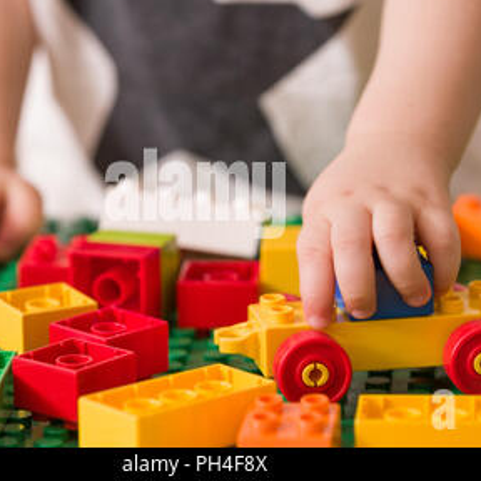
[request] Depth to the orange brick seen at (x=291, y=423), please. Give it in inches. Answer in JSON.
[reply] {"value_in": 19.9}
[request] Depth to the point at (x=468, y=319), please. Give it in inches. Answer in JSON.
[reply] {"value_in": 22.6}
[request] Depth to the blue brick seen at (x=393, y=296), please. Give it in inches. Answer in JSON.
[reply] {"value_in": 22.3}
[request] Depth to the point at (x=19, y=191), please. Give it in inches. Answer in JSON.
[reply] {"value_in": 30.9}
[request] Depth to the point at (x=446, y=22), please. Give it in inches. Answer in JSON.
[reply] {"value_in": 27.0}
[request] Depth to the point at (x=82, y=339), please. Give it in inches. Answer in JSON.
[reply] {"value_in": 22.7}
